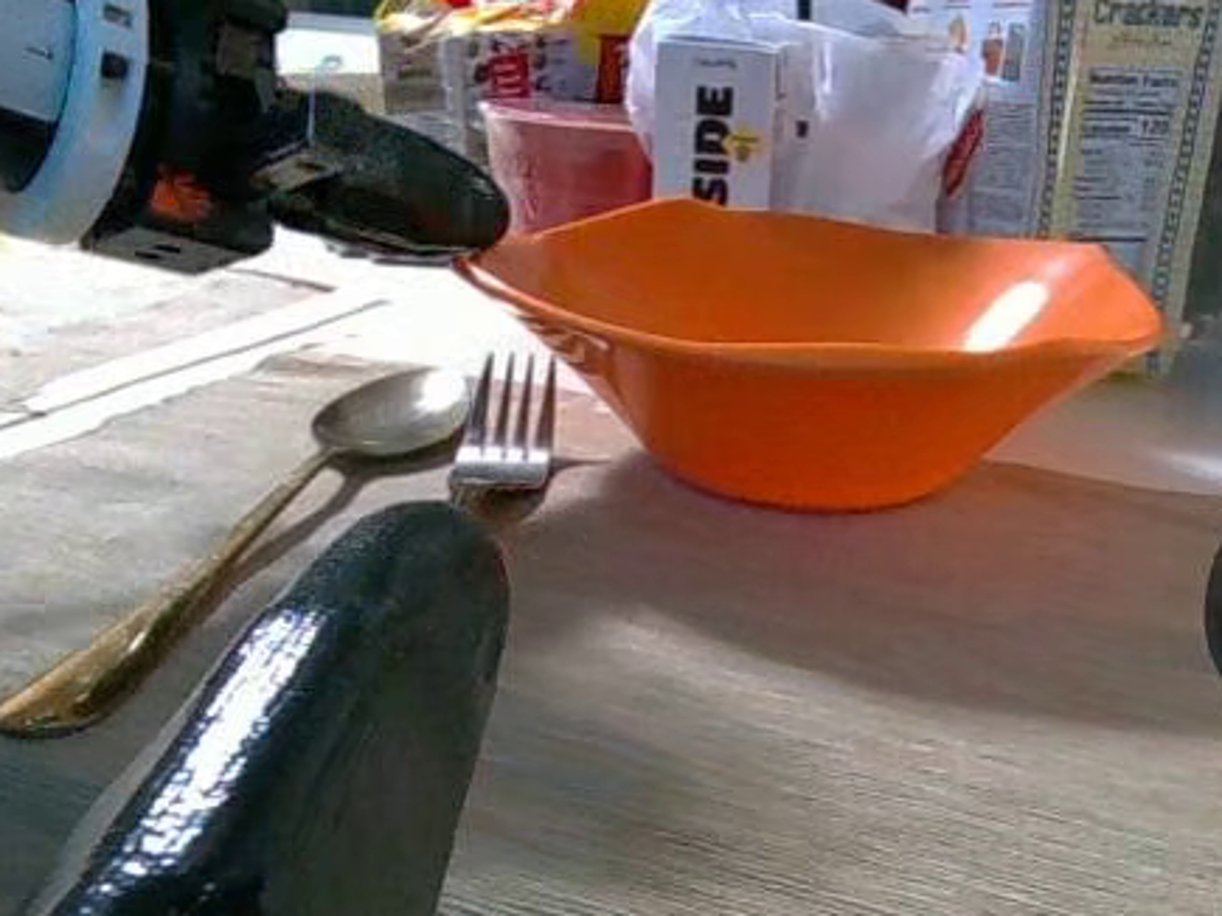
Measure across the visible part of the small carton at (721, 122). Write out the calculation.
True size ≈ 4.4 cm
Opposite edges: (655, 118), (773, 126)
Size in the image = √((773 - 655)² + (126 - 118)²) = 118 px
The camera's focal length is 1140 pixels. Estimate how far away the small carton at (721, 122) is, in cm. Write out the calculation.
Distance from the camera = focal length × true size / size in the image = 1140 × 4.4 / 118 = 42.5 cm
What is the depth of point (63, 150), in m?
0.210
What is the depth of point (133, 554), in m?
0.245
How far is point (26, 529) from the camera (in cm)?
25.2
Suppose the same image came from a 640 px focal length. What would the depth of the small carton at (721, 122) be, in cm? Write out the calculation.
Distance from the camera = focal length × true size / size in the image = 640 × 4.4 / 118 = 23.9 cm
